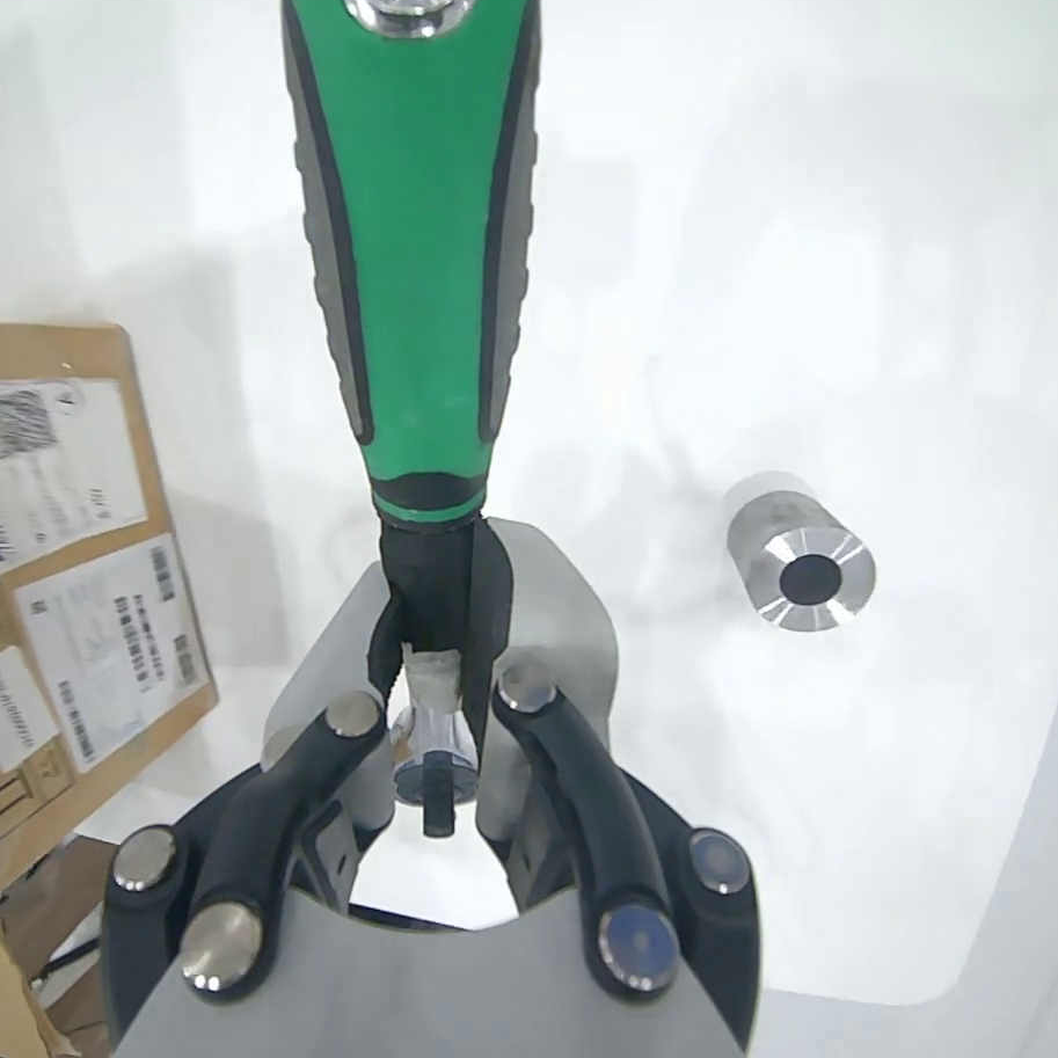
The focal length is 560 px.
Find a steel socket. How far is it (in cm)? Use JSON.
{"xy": [802, 570], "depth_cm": 18.4}
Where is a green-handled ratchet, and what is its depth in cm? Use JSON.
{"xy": [417, 275], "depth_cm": 6.9}
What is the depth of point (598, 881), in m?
0.061
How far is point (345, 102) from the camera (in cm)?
6.2
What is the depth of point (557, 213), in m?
0.216
